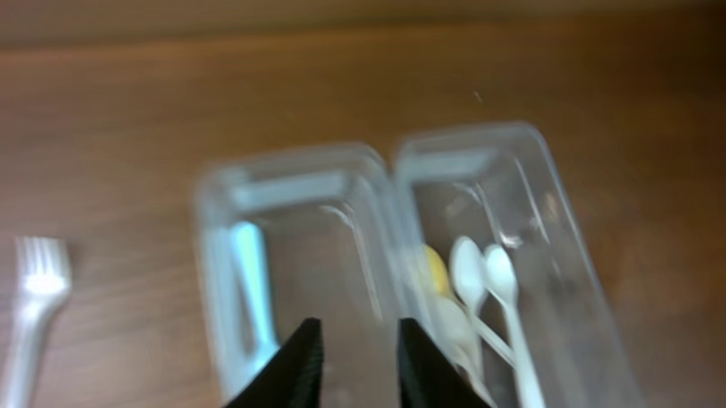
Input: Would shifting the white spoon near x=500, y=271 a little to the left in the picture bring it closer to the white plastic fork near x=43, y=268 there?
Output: Yes
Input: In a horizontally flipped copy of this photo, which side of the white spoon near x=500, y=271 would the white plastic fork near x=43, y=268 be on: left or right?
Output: Right
